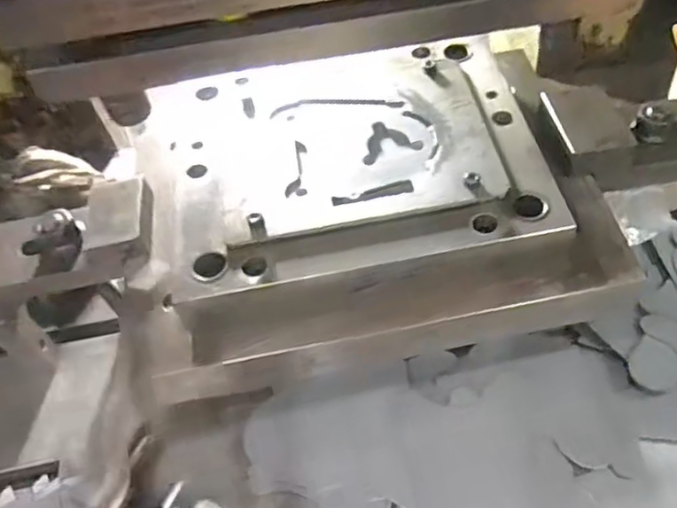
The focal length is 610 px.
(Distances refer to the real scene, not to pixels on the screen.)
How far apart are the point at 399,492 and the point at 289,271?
224 millimetres

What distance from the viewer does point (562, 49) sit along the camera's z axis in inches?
34.86

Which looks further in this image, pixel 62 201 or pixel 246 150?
pixel 62 201

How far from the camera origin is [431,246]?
1.603 ft

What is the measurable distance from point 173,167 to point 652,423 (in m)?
0.51

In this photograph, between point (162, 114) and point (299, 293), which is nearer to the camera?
point (299, 293)

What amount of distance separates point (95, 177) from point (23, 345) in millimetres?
227

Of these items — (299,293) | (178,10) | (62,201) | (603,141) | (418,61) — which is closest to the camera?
(178,10)

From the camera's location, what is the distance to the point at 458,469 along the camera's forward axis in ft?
1.77

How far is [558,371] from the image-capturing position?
575 mm

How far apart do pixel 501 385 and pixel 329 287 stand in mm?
202

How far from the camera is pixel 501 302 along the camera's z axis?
0.51 metres

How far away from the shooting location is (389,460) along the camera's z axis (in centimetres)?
55.2

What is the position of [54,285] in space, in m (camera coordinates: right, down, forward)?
(-0.259, 0.030, 0.594)

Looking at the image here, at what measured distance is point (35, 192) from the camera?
75.3cm

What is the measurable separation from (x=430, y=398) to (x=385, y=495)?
0.323 feet

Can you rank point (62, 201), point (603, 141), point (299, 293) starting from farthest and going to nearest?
point (62, 201) → point (603, 141) → point (299, 293)

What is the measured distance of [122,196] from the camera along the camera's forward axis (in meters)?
0.60

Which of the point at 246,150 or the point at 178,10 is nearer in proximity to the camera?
the point at 178,10

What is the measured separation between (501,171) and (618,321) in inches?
8.63

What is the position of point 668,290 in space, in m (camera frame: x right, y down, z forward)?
(0.347, 0.038, 0.613)

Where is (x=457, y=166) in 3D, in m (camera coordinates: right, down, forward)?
(0.102, -0.075, 0.521)

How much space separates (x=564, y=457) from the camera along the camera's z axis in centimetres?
53.3
